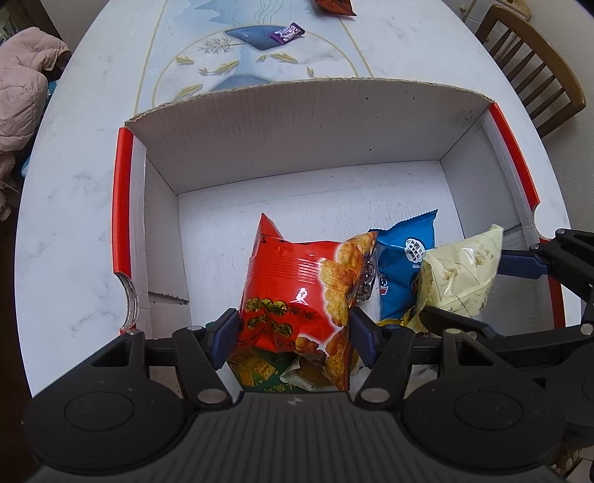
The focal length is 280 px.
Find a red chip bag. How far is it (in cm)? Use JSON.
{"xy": [300, 291], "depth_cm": 13.2}
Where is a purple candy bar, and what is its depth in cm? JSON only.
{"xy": [283, 36], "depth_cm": 29.2}
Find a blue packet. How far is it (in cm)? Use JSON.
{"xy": [401, 247], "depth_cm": 19.9}
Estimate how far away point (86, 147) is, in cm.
25.0
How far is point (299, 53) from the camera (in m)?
0.293
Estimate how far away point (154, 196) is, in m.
0.181
